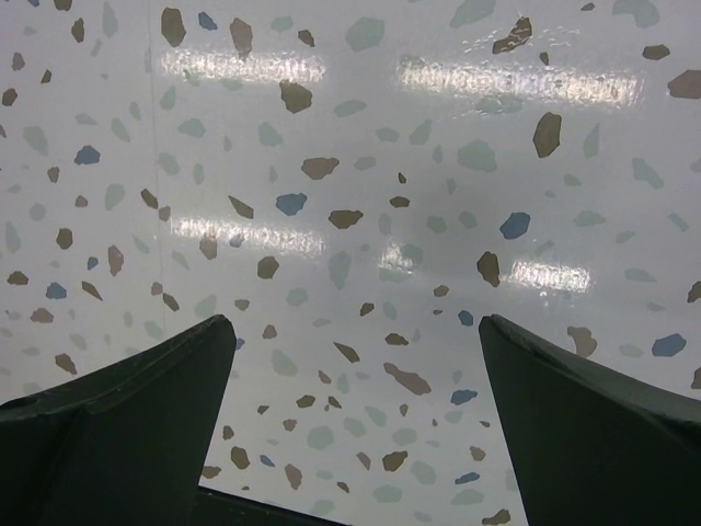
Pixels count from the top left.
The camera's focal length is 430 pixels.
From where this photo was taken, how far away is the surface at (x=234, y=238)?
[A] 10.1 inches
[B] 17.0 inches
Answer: [A] 10.1 inches
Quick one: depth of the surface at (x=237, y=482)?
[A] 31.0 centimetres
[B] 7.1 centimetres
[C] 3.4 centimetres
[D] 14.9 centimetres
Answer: [A] 31.0 centimetres
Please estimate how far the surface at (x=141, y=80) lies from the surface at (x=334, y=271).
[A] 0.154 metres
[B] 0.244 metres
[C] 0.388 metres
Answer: [A] 0.154 metres
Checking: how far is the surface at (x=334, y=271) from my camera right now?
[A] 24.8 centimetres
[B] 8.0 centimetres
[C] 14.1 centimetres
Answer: [A] 24.8 centimetres
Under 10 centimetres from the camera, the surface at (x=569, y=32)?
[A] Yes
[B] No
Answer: [B] No
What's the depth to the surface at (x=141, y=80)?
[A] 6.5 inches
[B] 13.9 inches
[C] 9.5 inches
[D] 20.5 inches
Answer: [C] 9.5 inches
